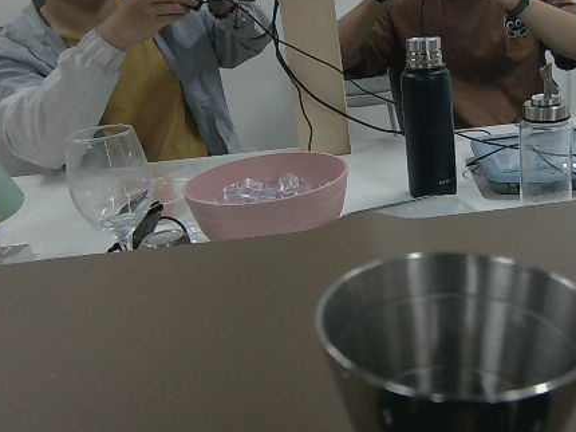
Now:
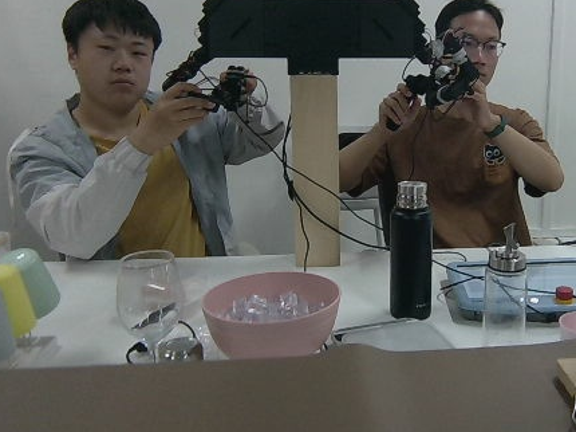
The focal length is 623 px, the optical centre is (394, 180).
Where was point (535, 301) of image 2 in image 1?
out of view
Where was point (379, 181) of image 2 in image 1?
[386, 64]
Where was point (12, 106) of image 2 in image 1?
out of view
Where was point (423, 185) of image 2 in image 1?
[437, 39]
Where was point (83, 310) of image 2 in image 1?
[65, 218]
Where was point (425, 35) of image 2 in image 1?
out of view
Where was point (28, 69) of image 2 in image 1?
out of view
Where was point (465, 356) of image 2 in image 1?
[504, 217]
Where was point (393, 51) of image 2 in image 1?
out of view
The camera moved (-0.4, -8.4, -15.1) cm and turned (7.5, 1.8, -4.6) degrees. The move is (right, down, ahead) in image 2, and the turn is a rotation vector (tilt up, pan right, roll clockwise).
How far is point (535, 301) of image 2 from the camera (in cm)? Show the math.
Same point in image 1: out of view, so can't triangulate
Depth by eye ≈ 103.1 cm
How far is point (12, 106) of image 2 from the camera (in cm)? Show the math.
Same point in image 1: out of view, so can't triangulate
Depth by eye ≈ 236.0 cm
